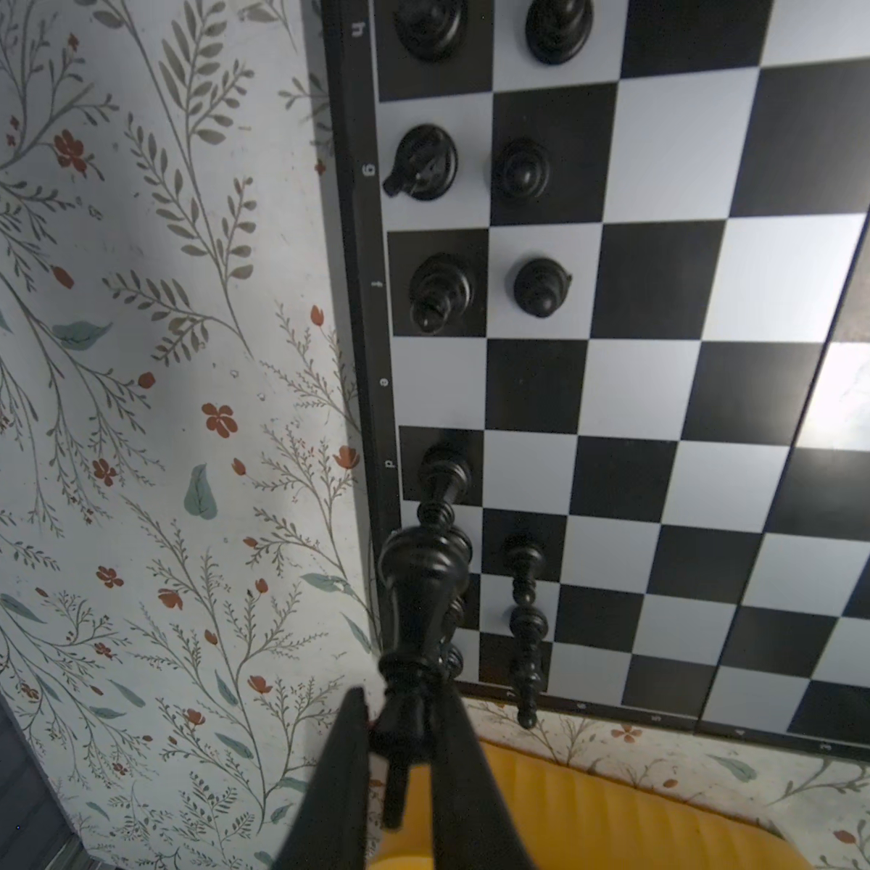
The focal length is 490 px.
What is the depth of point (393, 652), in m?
0.092
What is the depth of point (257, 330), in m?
0.196
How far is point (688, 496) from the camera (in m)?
0.168
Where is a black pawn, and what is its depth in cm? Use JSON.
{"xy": [554, 34], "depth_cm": 11.7}
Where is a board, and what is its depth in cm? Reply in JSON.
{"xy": [782, 439], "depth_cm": 15.3}
